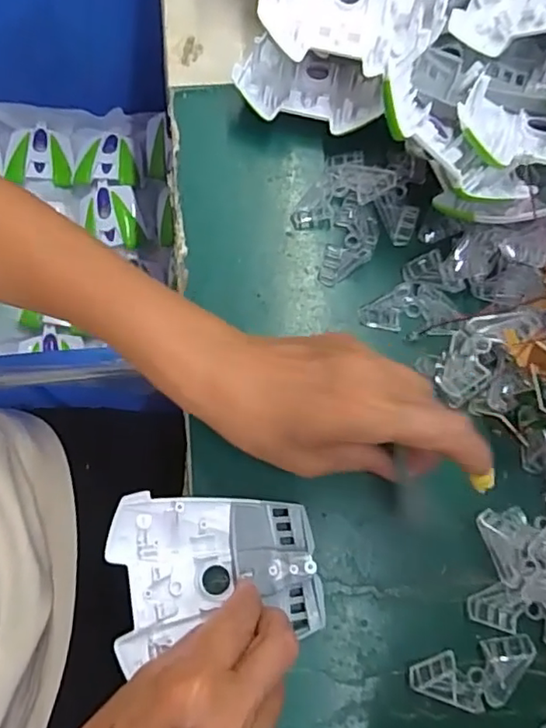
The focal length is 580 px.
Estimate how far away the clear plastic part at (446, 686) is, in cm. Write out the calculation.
Edge pixels: (408, 669), (483, 698)
Physical size: about 4.3 cm
Size in pixels = sqrt((483 - 408)^2 + (698 - 669)^2) = 80 px
Depth = focal length * physical size / size in pixels = 580 * 4.3 / 80 = 31.2 cm
